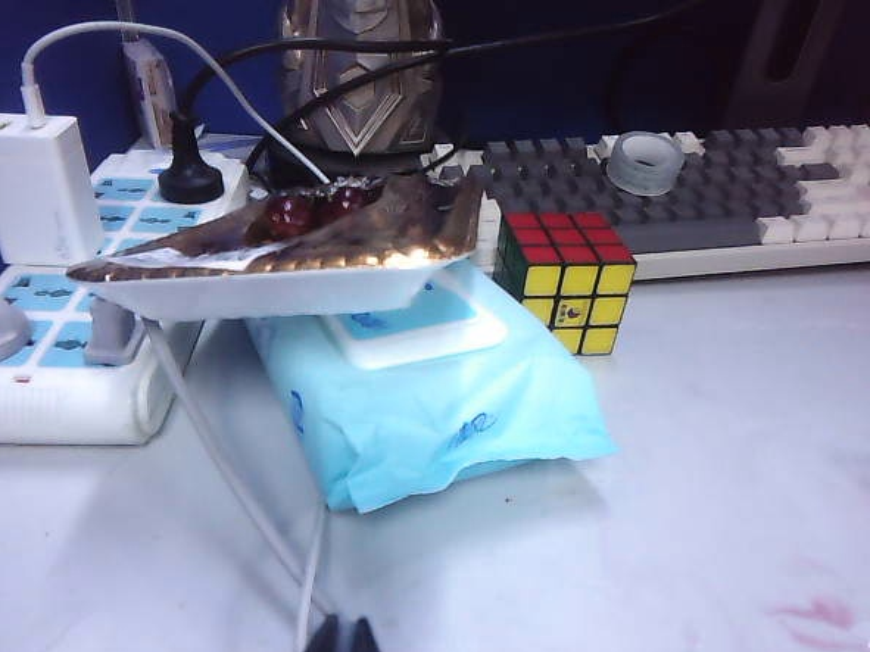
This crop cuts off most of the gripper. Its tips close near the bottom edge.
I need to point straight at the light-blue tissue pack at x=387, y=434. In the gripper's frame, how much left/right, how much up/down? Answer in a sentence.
It's 0.1 centimeters left and 6.5 centimeters down in the gripper's frame.
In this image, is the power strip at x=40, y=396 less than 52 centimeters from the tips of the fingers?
yep
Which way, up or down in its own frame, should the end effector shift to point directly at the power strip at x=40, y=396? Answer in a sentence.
For pointing at the power strip at x=40, y=396, the required vertical shift in gripper coordinates is down.
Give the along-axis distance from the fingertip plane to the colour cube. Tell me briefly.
Approx. 23.5 centimeters.
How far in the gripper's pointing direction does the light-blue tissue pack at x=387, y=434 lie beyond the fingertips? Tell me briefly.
13.5 centimeters along the approach axis.
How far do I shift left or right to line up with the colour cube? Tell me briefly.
Looks like 8.0 centimeters right.
